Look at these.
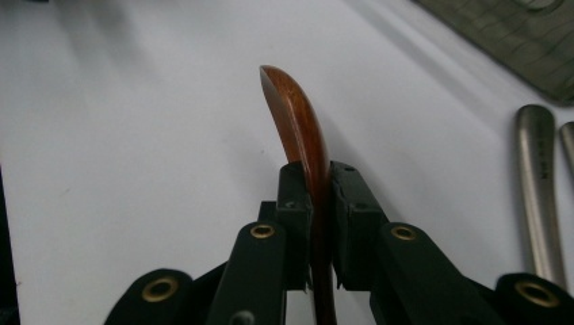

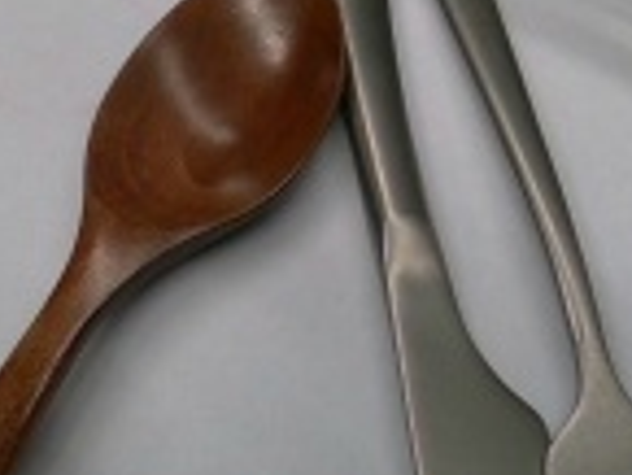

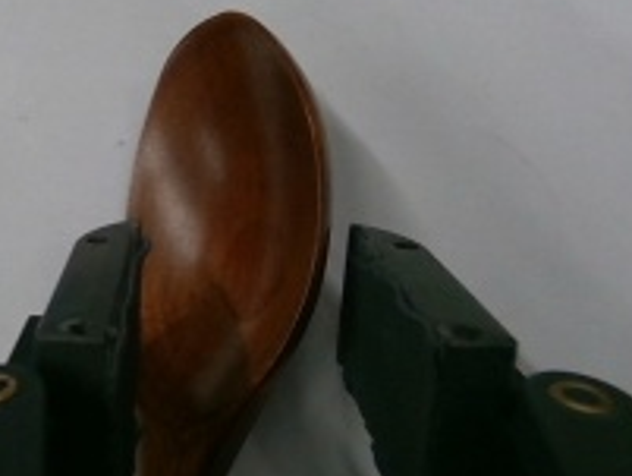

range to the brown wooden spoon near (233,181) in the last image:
97 mm
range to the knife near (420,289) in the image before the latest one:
157 mm
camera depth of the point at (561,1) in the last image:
142 mm
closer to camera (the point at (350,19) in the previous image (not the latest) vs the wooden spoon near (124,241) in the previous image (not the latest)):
The wooden spoon near (124,241) in the previous image (not the latest)
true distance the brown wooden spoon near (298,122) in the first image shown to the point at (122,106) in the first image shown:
140 mm
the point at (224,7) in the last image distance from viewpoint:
142 mm
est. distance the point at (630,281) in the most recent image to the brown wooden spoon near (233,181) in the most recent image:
65 mm
